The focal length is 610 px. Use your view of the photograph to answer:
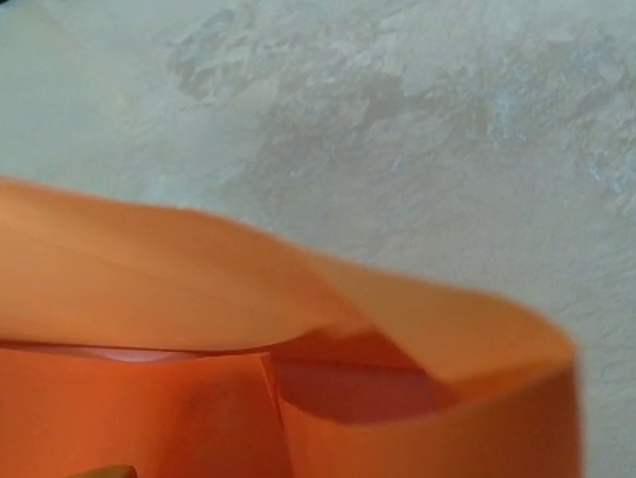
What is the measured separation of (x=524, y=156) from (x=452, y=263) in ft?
0.19

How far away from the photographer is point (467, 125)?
0.29 m

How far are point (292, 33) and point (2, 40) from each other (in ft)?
1.00

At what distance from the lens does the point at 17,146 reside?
1.429 ft

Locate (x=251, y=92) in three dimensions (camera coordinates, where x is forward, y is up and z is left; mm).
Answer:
(358, 85, 39)

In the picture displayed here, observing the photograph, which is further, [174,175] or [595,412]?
[174,175]

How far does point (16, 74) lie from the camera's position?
0.49 metres

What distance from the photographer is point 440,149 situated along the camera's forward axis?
0.939 feet

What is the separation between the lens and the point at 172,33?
42.2 centimetres

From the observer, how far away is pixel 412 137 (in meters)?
0.30

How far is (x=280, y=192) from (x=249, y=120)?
0.06m

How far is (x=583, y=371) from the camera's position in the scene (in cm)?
21.5

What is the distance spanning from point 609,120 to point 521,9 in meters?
0.08

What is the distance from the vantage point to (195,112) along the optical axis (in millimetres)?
371

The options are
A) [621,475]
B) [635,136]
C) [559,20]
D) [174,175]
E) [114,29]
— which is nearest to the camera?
[621,475]

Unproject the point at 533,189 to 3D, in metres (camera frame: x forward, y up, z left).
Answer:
(0.258, 0.020, -0.090)

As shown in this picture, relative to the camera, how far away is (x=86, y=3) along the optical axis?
49.1 cm

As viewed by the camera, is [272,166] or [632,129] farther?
[272,166]

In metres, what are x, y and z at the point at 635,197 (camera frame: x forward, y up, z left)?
(0.239, 0.016, -0.123)

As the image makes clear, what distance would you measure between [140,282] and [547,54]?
244mm

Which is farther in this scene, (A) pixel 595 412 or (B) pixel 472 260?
(B) pixel 472 260

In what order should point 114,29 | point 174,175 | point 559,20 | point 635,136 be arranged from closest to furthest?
point 635,136, point 559,20, point 174,175, point 114,29
